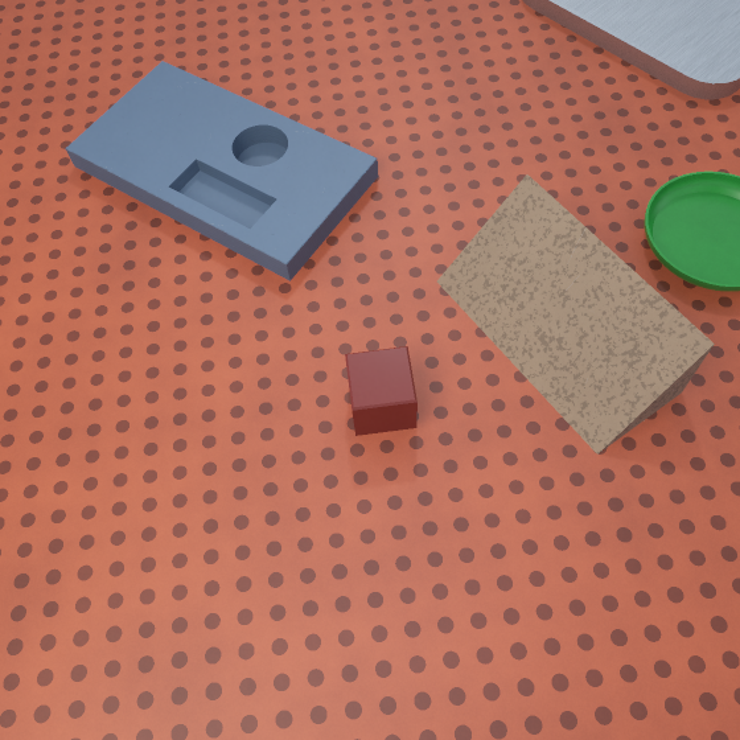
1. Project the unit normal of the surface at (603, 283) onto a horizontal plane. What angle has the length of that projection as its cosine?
50°
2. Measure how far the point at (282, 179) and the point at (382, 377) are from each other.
7 inches
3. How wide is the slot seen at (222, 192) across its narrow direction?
1 inch
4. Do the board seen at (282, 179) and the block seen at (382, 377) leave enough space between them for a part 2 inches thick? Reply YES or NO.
YES
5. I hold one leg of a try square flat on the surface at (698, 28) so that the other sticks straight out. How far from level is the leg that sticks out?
90°
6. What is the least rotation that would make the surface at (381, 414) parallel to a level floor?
90°
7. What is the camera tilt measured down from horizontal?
61°
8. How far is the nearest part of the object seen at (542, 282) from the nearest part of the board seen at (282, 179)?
3 inches
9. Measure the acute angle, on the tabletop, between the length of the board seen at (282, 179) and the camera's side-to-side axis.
33°
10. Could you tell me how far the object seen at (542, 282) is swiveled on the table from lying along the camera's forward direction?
31°
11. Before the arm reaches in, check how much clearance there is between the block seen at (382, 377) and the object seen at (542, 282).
2 inches
